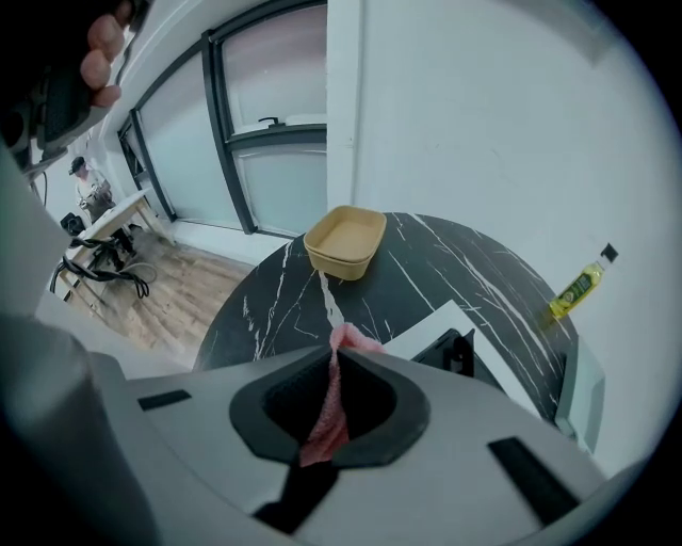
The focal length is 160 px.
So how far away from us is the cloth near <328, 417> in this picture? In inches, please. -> 3.4
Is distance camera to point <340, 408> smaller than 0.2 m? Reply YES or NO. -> YES
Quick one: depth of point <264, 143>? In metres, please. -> 0.840
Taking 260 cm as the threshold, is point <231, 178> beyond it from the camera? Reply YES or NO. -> NO
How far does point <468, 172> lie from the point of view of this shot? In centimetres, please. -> 47.2
